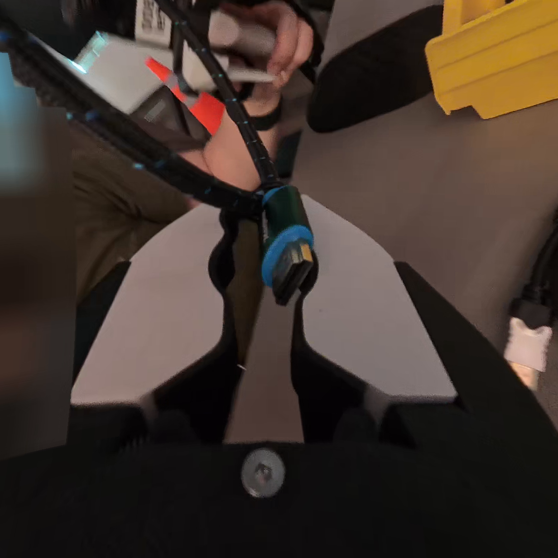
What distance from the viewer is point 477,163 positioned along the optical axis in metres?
0.284

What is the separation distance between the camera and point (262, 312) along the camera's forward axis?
0.396 m

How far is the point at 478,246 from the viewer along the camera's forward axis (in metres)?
0.266

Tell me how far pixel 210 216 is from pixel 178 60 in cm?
21.4

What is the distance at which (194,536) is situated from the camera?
5.0cm

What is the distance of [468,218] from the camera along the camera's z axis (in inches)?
10.87

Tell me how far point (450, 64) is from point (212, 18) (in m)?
0.174

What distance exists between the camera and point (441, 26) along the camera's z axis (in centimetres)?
33.6

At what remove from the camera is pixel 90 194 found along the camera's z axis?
0.407 metres

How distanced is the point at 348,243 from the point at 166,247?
0.166 ft

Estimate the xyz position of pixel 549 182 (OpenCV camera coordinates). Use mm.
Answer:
(183, -68, 246)

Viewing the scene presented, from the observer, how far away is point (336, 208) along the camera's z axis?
375 millimetres

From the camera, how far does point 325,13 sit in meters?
1.885

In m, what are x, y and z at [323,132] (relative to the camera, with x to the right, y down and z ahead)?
(0.054, -0.185, 0.434)

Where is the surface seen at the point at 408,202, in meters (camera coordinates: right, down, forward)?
(0.113, -0.070, 0.317)

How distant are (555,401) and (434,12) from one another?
0.368 meters
